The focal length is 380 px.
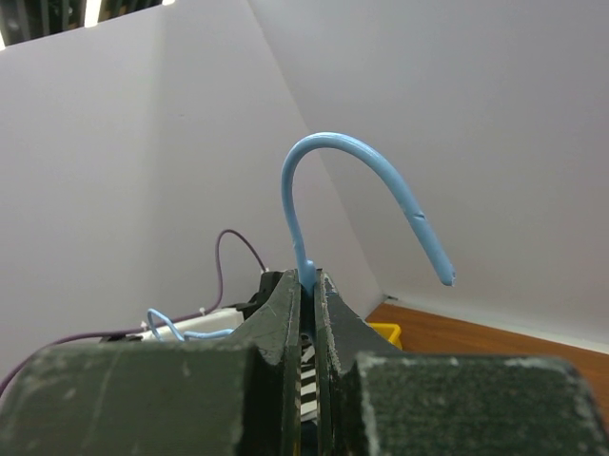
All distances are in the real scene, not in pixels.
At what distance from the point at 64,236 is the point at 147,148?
0.23 meters

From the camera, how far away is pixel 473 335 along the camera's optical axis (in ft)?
2.70

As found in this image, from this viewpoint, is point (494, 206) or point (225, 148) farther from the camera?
point (225, 148)

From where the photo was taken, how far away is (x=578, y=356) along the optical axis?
2.212 feet

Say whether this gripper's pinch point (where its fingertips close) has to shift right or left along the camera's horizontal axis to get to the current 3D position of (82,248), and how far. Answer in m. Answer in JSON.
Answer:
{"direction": "left", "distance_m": 0.443}

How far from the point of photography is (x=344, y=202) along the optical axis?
104.4 cm

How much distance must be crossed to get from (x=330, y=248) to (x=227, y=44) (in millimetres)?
572

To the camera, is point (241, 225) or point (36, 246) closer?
point (36, 246)

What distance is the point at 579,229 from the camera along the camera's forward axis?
61.3 centimetres

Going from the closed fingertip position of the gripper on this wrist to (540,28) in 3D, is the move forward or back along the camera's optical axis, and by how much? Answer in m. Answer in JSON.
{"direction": "forward", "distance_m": 0.360}

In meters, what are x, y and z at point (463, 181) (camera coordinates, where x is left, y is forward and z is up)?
(-0.296, 0.728, 0.101)

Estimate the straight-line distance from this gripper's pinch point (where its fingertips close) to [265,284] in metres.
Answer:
0.60

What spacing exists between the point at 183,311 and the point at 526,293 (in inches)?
28.62

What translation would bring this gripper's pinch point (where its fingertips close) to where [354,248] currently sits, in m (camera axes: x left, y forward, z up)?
(-0.125, 0.946, -0.025)

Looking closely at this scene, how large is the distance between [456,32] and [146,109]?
23.96 inches

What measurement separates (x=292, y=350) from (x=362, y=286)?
1.06 metres

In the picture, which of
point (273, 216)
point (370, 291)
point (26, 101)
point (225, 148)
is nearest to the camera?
point (26, 101)

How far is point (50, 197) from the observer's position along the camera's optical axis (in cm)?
68.8

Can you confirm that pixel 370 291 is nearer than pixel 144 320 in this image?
No

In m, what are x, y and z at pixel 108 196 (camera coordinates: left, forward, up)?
(0.405, 0.741, 0.075)

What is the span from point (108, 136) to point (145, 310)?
36.1 cm

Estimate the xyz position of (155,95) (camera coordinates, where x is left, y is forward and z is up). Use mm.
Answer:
(331, 786, 293)

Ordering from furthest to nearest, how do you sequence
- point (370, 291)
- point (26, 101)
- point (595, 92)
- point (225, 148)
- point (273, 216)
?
1. point (370, 291)
2. point (273, 216)
3. point (225, 148)
4. point (26, 101)
5. point (595, 92)

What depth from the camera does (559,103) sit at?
0.54 metres

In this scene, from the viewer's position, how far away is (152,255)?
0.79 m

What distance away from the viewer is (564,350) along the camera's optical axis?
69.9cm

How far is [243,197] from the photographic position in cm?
89.5
